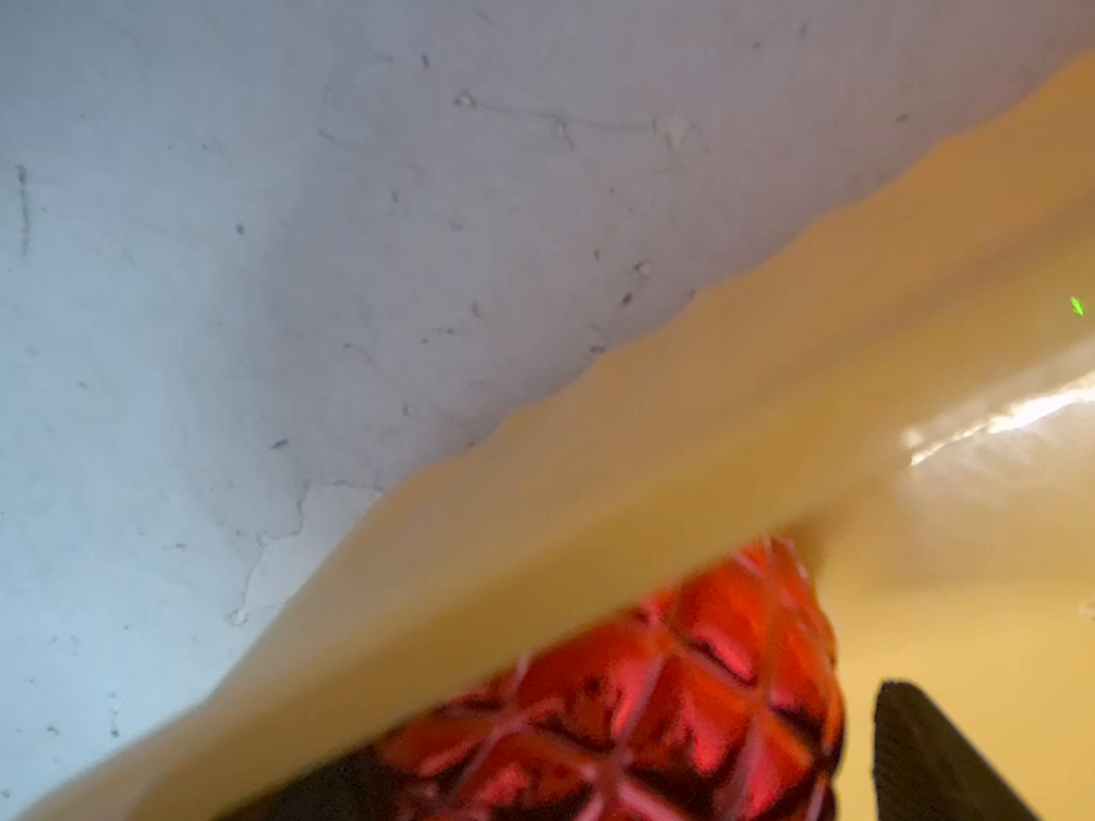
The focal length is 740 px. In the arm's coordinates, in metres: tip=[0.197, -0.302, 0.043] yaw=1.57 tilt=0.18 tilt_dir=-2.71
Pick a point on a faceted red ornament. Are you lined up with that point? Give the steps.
Faceted red ornament: at (623, 750)
Where the gripper would land: (635, 724)
Offset right in the picture ≈ 0.000 m
Offset up in the picture ≈ 0.014 m (measured parallel to the ground, though from here the point appears below the landing spot)
Picture right, in the arm's axes = (cos(yaw), sin(yaw)) = (cos(1.57), sin(1.57)) = (0.001, 1.000)
Picture up, in the arm's axes = (-sin(yaw), cos(yaw)) = (-1.000, 0.001)
Move = offset right × picture right + offset up × picture up = 0.000 × (0.001, 1.000) + 0.014 × (-1.000, 0.001) = (-0.014, 0.000) m
Target = tip + move = (0.197, -0.302) + (-0.014, 0.000) = (0.183, -0.302) m
Length of the move = √((-0.014)² + 0.000²) = 0.014 m
Lined up (within 0.02 m)? 0.014 < 0.02, so yes
